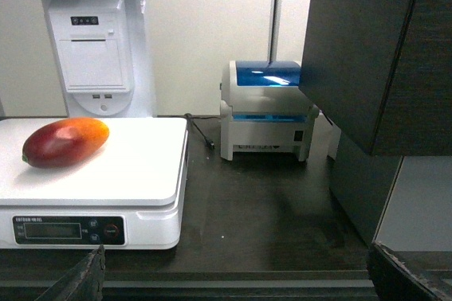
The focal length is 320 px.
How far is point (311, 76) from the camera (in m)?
0.476
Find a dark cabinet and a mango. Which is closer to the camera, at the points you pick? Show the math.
Dark cabinet: at (372, 76), depth ≈ 28.0 cm
Mango: at (65, 142), depth ≈ 40.3 cm
Comparison: 28.0 < 40.3
Answer: dark cabinet
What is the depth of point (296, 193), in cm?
54.3
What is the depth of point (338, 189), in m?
0.518
